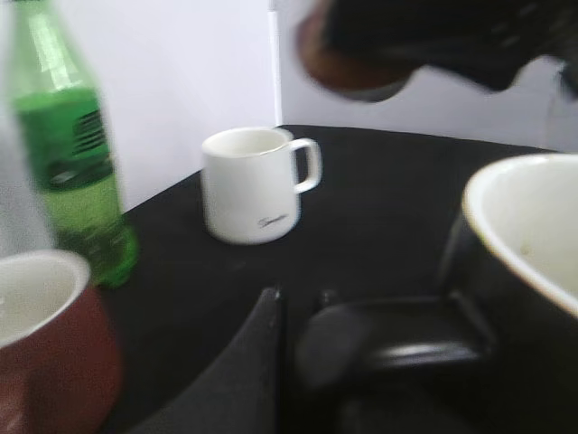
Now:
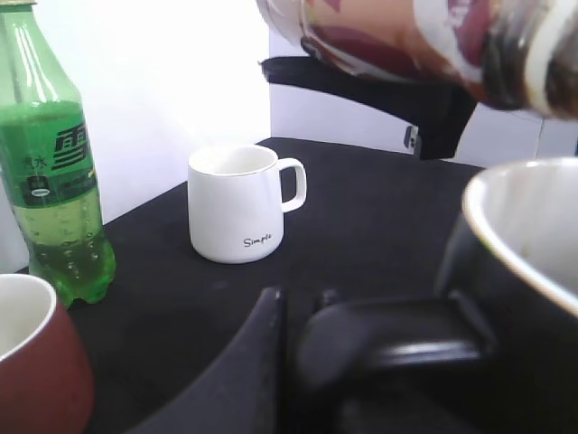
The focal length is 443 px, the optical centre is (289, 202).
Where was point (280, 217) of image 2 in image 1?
[295, 197]
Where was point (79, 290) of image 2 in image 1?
[102, 274]
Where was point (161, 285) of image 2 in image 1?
[180, 267]
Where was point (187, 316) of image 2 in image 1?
[206, 295]
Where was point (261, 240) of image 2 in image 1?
[276, 220]
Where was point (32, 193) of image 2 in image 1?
[54, 178]
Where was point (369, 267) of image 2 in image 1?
[384, 244]
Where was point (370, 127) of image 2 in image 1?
[383, 109]
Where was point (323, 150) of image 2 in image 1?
[336, 134]
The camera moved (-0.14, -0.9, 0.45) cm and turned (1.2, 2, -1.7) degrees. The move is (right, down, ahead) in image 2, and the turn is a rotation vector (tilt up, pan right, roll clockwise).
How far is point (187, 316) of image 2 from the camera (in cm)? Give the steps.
Same point in image 1: (206, 295)
Lens distortion: small
Without the rotation = (206, 295) rotated by (-1.2, -2, 1.7) degrees = (187, 303)
Disparity in y = 303 - 316 = -13 px
Pixels from centre = 303 - 202 = 101 px
Depth = (focal length × move down - pixels from centre × move ahead) / disparity = (443 × (-0.9) - 101 × 0.45) / (-13) = (-398.7 - 45.45) / (-13) = -444.15 / (-13) = 34.2 cm
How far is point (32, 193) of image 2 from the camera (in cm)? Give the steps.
Same point in image 1: (54, 178)
Lens distortion: small
Without the rotation = (54, 178) rotated by (-1.2, -2, 1.7) degrees = (35, 180)
Disparity in y = 180 - 193 = -13 px
Pixels from centre = 180 - 202 = -22 px
Depth = (focal length × move down - pixels from centre × move ahead) / disparity = (443 × (-0.9) - (-22) × 0.45) / (-13) = (-398.7 - (-9.9)) / (-13) = -388.8 / (-13) = 29.9 cm
